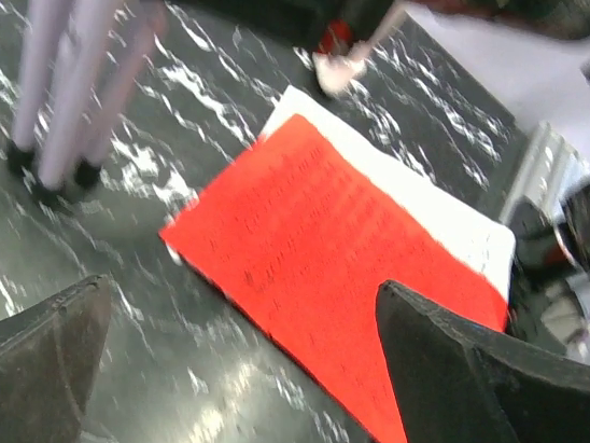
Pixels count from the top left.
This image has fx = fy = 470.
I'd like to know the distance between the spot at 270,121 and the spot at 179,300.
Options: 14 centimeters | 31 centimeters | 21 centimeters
21 centimeters
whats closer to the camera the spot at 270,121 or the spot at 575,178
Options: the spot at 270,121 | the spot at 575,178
the spot at 270,121
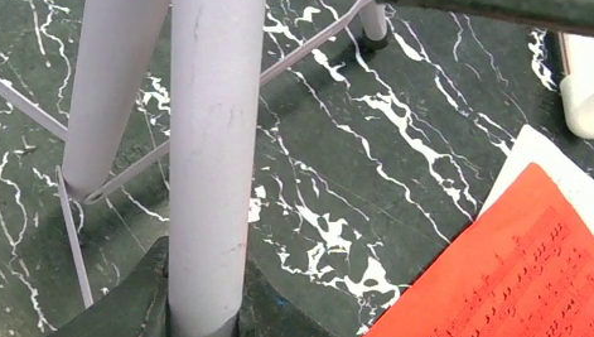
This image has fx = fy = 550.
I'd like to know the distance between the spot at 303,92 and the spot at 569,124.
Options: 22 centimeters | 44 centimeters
22 centimeters
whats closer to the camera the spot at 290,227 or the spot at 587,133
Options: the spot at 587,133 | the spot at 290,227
the spot at 290,227
